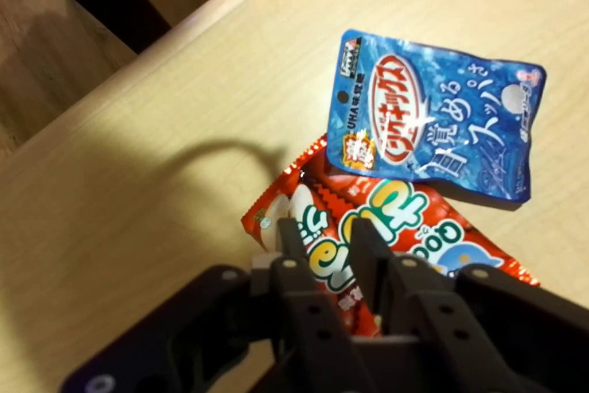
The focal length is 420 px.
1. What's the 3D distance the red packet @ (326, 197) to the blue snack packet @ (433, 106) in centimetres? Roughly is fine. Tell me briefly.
8cm or so.
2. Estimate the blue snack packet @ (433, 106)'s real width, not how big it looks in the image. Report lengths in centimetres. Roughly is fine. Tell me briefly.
Something like 8cm.
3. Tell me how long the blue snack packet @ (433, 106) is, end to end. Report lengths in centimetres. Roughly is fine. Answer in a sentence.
I'd guess 11cm.
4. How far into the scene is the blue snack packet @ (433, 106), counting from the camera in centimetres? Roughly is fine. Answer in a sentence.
It's about 24cm away.
